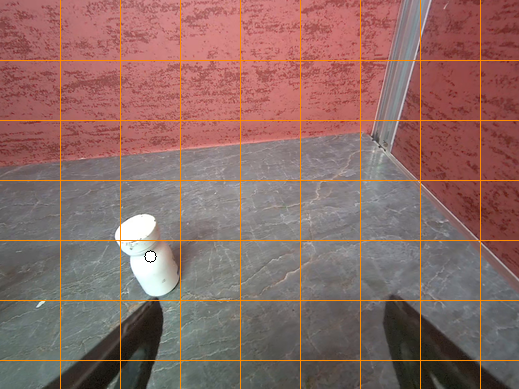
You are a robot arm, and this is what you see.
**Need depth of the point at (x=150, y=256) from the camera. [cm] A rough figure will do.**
Looks like 19 centimetres.

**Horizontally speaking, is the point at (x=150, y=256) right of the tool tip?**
No.

